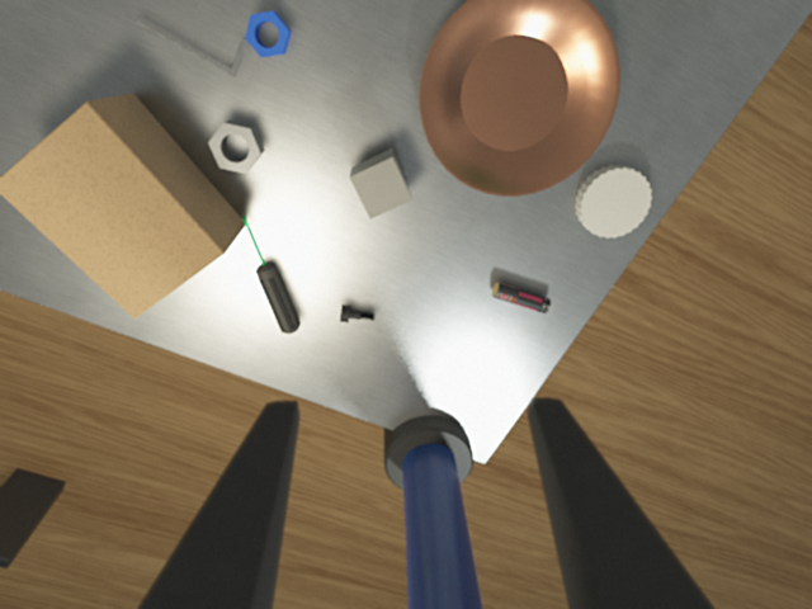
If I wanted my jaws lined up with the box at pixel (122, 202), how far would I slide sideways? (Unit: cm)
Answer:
left: 18.2 cm
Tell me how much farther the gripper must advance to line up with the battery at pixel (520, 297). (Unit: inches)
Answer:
approximately 10.4 in
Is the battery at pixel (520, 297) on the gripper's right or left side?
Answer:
right
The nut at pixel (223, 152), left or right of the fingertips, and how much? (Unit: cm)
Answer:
left: 12.9 cm
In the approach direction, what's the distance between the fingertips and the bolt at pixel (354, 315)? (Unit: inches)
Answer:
approximately 10.2 in
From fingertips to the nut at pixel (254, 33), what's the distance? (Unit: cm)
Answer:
approximately 31.8 cm
